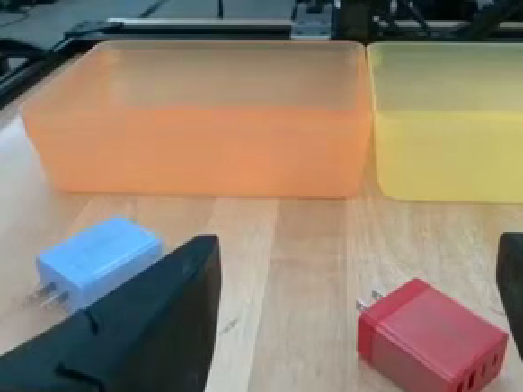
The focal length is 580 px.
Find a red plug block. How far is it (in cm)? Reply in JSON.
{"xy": [432, 344], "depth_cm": 26.2}
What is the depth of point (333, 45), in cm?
56.2
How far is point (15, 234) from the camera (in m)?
0.39
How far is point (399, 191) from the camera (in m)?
0.42
